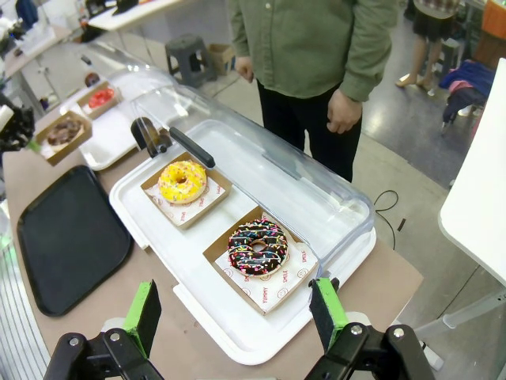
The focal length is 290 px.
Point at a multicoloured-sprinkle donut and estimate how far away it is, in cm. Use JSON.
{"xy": [251, 263], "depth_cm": 40.8}
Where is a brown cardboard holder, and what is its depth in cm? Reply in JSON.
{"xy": [211, 205], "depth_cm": 50.3}
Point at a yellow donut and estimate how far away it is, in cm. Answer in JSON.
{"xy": [183, 180], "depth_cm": 53.3}
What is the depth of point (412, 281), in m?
0.394
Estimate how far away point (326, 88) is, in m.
0.675
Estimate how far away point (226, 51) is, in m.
2.391
